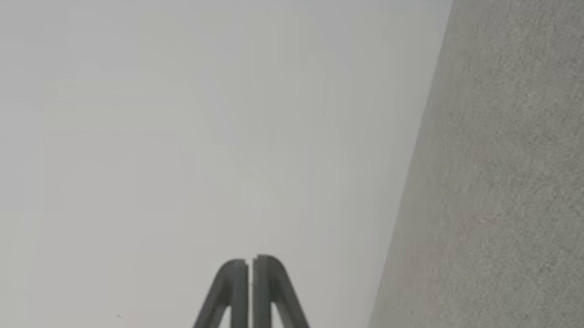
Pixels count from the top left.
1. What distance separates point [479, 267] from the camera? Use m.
0.289
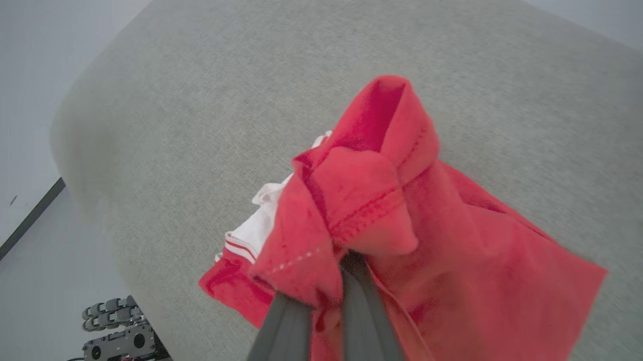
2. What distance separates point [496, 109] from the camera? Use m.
0.194
